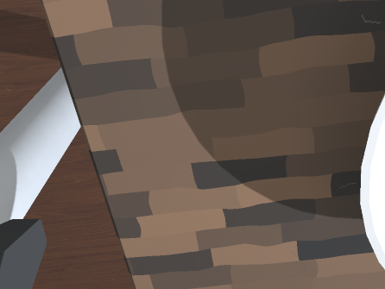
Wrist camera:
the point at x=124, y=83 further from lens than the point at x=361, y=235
No.
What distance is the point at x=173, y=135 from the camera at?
0.195 m.
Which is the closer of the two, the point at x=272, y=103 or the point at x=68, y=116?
The point at x=272, y=103.
